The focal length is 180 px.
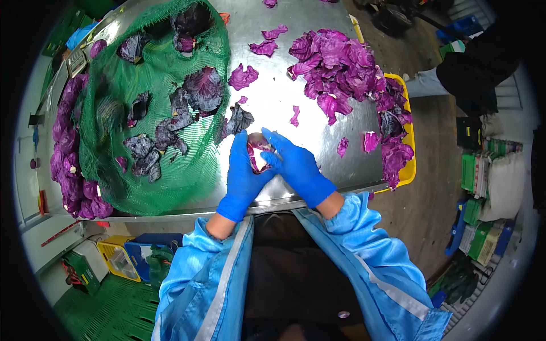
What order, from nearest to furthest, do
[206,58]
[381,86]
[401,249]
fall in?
1. [401,249]
2. [206,58]
3. [381,86]

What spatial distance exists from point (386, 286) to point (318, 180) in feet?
0.733

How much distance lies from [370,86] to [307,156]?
0.318 metres

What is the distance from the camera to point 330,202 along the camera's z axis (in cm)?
30.6

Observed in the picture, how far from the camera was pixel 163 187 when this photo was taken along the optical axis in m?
0.436

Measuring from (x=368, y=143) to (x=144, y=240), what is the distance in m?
1.845

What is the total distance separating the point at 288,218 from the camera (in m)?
0.390

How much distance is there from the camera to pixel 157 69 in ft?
1.319

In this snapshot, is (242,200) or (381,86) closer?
(242,200)

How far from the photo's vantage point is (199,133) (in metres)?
0.446

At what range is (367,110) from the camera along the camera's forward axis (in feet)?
1.581

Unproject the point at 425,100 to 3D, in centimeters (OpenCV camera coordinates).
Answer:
(165.1, -78.3, 132.3)

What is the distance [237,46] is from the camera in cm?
42.5

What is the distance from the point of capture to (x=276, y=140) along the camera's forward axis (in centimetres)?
35.2

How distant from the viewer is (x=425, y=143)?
1.417 meters

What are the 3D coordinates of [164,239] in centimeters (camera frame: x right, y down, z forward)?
(-110.5, 67.6, 131.8)

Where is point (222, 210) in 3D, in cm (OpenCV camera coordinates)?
(-11.3, 8.1, 33.3)

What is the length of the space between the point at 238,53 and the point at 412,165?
970mm

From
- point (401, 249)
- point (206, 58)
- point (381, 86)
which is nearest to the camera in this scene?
point (401, 249)

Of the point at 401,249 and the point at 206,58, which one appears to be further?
the point at 206,58

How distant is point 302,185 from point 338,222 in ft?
0.313

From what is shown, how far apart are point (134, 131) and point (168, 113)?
6.40 inches

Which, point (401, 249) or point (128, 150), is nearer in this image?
point (401, 249)
